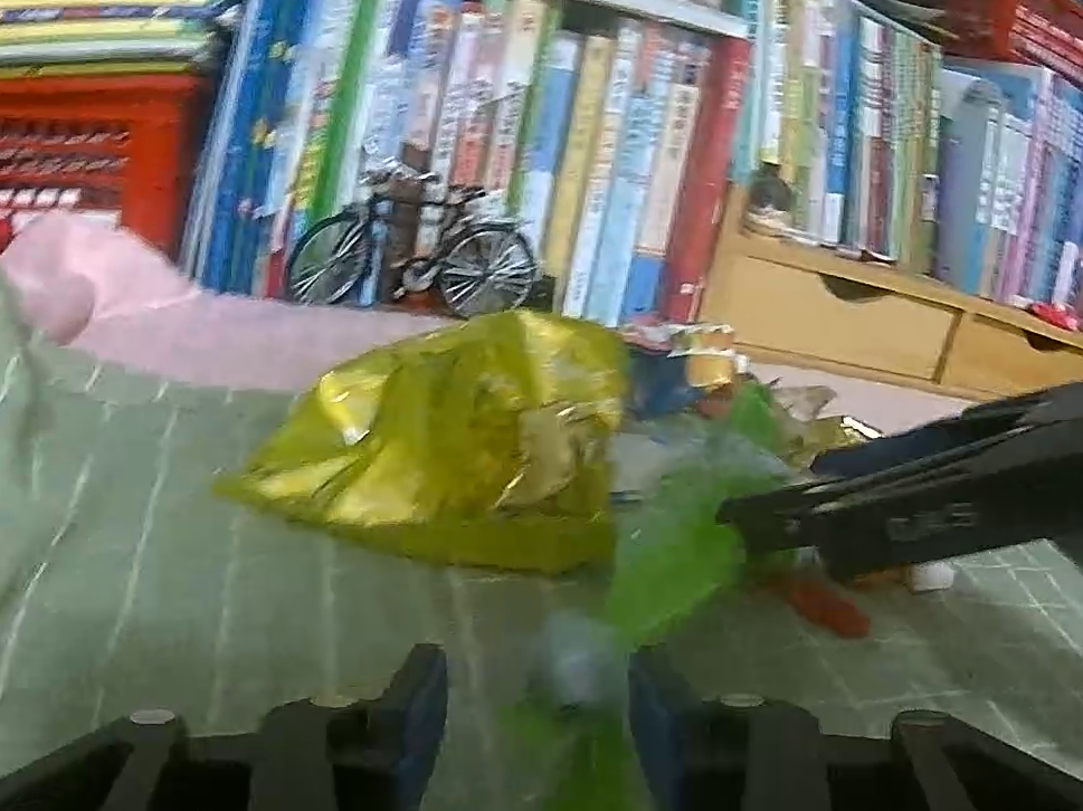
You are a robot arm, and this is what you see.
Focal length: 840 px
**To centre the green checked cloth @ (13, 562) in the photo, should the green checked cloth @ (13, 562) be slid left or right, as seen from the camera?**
Right.

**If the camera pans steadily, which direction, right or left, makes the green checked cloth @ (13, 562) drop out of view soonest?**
Right.

